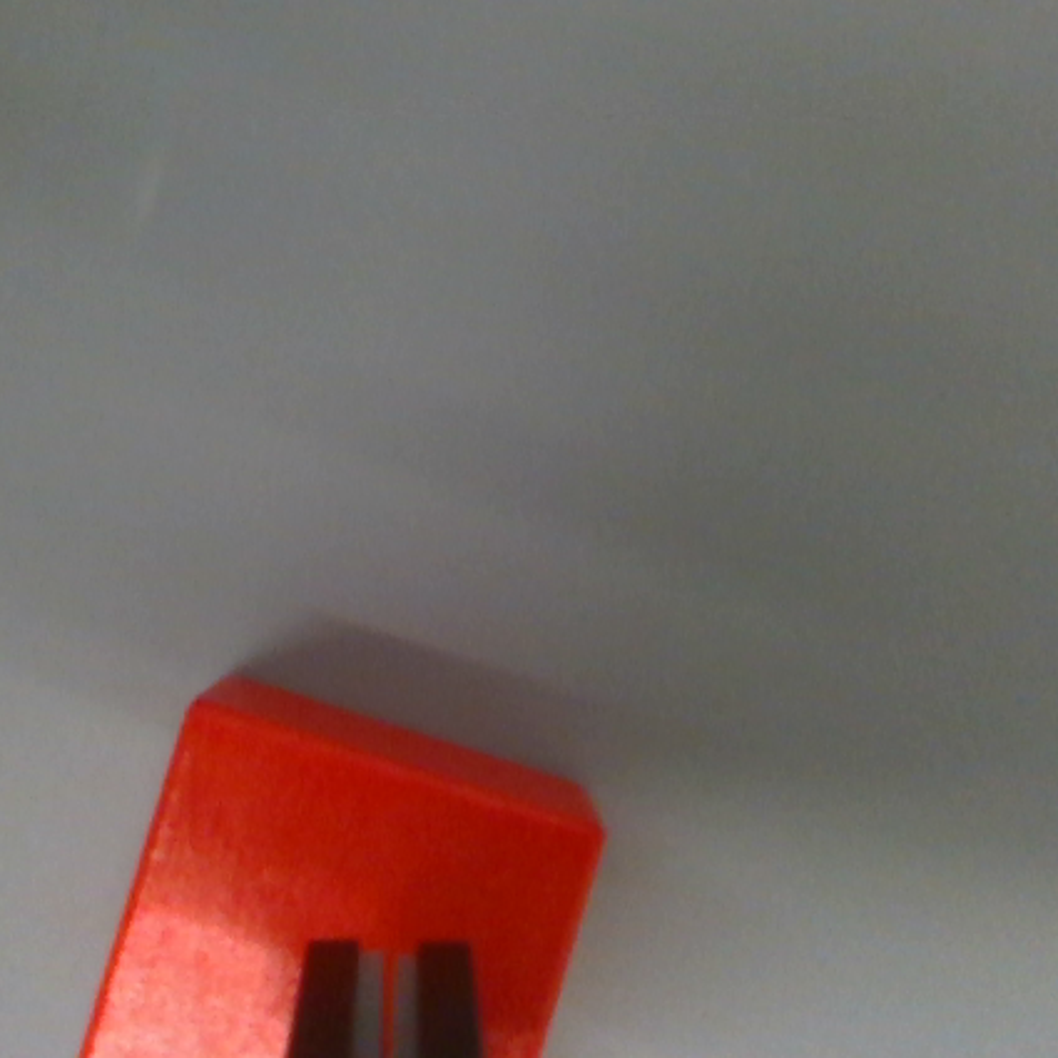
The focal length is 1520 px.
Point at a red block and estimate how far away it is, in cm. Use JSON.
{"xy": [314, 820], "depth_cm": 15.4}
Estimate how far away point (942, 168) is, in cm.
16.8
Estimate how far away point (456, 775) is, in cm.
15.8
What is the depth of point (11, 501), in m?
0.174
